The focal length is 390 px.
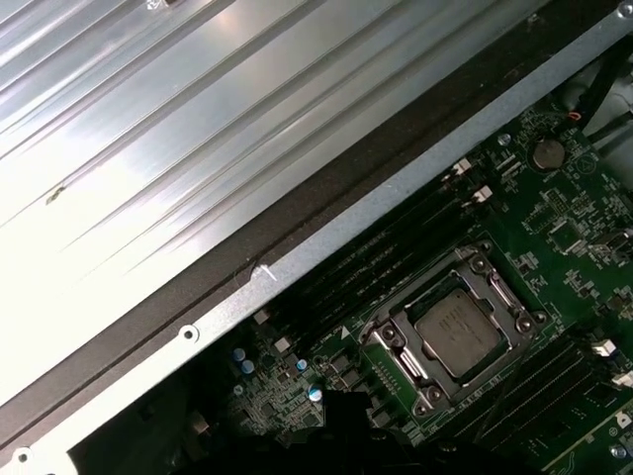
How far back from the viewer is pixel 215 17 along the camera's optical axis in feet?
0.905

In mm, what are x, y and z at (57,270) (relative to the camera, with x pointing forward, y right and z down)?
(270, -180, 19)

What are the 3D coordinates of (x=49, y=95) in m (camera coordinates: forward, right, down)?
(0.272, -0.188, -0.104)

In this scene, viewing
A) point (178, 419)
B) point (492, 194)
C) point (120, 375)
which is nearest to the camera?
point (120, 375)

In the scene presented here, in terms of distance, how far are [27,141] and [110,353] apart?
0.829ft

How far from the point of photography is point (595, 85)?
0.259 metres

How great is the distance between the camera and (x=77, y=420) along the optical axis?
95 mm

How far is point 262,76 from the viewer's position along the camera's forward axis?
275mm

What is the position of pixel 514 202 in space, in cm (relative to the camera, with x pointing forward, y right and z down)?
(24.7, 12.6, -2.6)

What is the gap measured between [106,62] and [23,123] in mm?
72

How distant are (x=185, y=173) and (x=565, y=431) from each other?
0.929 feet

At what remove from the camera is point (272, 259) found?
0.096 m

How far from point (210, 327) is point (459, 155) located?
7.5 cm

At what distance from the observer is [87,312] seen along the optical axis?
270 millimetres

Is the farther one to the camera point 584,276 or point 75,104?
point 75,104

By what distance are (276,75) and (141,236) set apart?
0.481ft

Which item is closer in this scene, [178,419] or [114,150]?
[178,419]

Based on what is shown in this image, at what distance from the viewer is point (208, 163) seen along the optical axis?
0.272m

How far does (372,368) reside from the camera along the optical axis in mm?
242

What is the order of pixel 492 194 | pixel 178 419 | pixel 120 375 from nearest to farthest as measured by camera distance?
pixel 120 375 < pixel 178 419 < pixel 492 194

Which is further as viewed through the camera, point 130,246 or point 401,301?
point 130,246

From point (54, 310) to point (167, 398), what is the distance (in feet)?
0.488

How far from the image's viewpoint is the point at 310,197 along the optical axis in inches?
3.79
